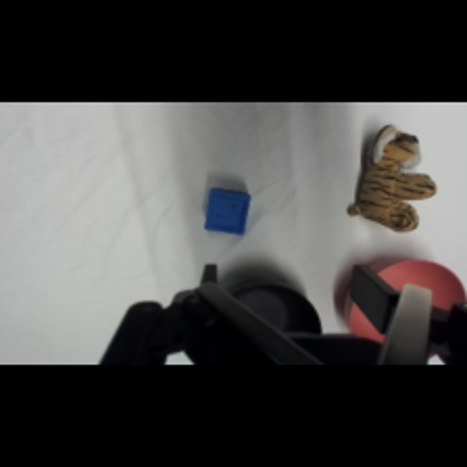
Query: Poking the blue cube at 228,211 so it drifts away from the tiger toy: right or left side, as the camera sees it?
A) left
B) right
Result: B)
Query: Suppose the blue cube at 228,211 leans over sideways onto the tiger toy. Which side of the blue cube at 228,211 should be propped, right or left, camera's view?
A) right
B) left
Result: A)
